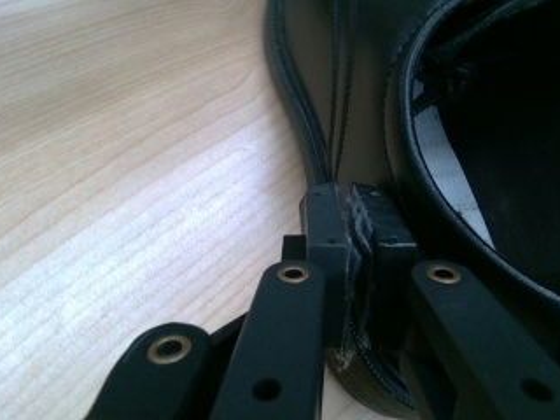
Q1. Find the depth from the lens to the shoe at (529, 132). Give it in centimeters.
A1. Roughly 16.0 cm.

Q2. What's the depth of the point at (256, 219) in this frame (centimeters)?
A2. Roughly 16.0 cm.

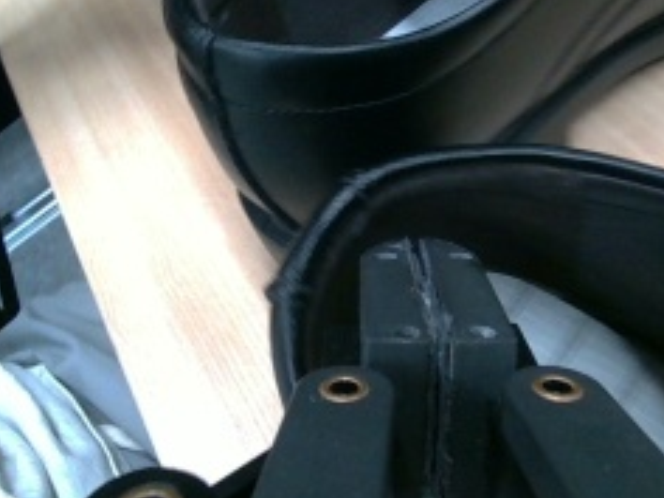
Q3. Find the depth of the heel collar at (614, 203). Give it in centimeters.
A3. Roughly 10.6 cm.

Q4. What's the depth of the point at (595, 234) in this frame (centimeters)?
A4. Roughly 12.0 cm.

